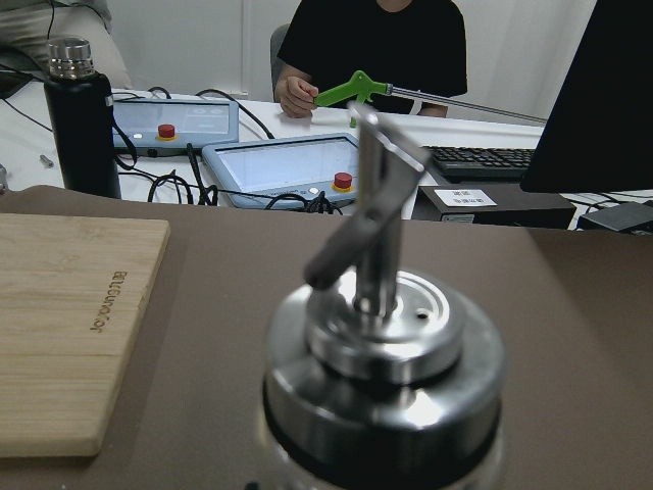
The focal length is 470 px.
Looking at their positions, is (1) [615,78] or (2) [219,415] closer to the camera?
(2) [219,415]

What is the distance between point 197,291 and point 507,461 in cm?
27.1

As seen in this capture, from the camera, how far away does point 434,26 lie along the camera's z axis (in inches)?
49.36

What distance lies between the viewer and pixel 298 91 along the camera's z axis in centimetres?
104.6

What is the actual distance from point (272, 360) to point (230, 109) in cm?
89.7

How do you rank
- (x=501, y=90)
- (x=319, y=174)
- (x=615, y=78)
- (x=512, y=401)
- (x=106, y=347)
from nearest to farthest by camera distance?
(x=106, y=347), (x=512, y=401), (x=615, y=78), (x=319, y=174), (x=501, y=90)

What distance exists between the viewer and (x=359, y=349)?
155 mm

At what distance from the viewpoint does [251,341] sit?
36.8 centimetres

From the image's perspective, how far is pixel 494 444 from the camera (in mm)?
168

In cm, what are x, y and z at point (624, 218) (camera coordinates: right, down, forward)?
(45.0, -3.7, 71.3)

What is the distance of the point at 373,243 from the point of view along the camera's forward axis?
152 mm

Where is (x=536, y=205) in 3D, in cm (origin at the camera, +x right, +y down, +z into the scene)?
(30.9, -5.6, 69.9)

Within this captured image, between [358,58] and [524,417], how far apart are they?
112.4 centimetres

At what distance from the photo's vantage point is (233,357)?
0.353 meters

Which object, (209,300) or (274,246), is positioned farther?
(274,246)

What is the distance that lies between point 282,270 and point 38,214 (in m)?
0.237

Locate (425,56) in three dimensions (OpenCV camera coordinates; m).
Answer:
(0.267, -0.509, 1.284)

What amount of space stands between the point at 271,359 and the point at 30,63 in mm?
1480

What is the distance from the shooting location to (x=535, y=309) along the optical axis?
440mm

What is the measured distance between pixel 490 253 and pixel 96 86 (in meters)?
0.513

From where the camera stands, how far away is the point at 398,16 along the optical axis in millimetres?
1239

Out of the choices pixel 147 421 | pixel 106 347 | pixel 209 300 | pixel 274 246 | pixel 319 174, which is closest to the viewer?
pixel 147 421

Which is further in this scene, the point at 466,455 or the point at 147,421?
the point at 147,421
